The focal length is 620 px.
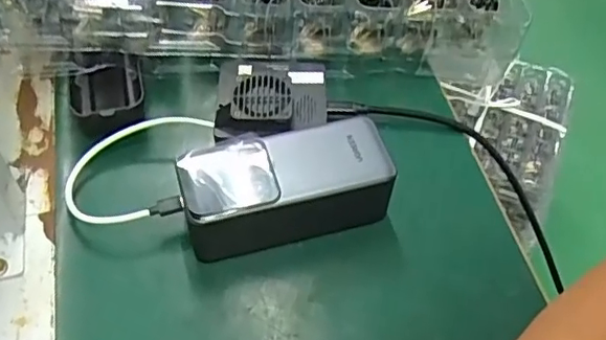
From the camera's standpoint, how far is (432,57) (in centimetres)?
47.1

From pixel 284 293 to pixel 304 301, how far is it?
13mm

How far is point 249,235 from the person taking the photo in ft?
1.274

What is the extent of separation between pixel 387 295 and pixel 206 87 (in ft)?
0.676

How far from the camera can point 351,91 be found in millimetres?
481

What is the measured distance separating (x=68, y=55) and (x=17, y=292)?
16.8cm

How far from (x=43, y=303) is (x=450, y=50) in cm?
33.3

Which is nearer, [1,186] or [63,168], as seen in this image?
[1,186]

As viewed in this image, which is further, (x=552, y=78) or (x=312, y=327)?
(x=552, y=78)

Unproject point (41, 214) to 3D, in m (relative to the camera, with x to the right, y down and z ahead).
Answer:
(-0.172, 0.030, 0.402)

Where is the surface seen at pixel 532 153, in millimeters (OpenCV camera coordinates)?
(379, -27, 1035)

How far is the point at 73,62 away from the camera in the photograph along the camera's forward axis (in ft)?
1.433

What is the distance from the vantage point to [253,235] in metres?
0.388

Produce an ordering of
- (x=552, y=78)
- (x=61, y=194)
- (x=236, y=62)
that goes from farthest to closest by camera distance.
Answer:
(x=552, y=78), (x=236, y=62), (x=61, y=194)

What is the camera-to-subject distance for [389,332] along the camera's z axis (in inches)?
14.65

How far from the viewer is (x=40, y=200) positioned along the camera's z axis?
408mm

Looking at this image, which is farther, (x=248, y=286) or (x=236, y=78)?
(x=236, y=78)

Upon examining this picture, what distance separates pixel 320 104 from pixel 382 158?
7.2 centimetres

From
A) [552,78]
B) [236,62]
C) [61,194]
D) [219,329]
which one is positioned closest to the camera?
[219,329]

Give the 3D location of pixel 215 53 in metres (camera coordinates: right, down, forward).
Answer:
(-0.062, -0.082, 0.440)

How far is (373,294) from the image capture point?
38.8 centimetres

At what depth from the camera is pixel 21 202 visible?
15.83 inches

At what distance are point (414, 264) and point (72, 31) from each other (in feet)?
0.929
